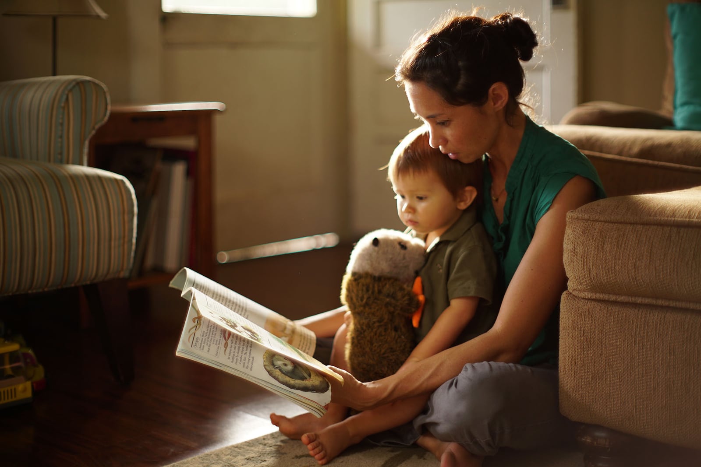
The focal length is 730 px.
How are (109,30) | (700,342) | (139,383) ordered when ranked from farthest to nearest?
1. (109,30)
2. (139,383)
3. (700,342)

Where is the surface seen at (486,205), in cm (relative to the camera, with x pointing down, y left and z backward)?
(-5, -25, -132)

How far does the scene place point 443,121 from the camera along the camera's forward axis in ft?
3.87

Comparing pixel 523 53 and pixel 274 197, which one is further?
pixel 274 197

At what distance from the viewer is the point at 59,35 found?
2.34 m

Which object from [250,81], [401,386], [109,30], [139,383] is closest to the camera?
[401,386]

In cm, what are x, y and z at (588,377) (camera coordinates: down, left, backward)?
(21, -34, -104)

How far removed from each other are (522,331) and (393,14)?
2130 millimetres

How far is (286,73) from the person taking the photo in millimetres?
3010

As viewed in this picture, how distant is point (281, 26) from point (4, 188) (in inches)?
70.8

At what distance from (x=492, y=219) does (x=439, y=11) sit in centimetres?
177

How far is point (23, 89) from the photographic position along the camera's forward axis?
5.57 feet

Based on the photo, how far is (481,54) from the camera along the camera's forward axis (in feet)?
3.77

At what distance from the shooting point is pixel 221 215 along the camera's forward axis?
111 inches

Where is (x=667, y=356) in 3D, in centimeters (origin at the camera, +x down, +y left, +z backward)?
(17, -43, -98)

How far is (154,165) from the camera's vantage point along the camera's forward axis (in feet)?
7.08

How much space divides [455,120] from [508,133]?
13 cm

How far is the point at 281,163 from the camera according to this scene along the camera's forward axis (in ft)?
9.96

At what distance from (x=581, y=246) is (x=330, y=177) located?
7.49ft

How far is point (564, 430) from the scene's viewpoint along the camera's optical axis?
1.17m

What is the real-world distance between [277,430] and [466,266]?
1.53 ft

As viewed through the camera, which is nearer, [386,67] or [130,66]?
[130,66]

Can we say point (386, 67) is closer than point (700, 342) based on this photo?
No
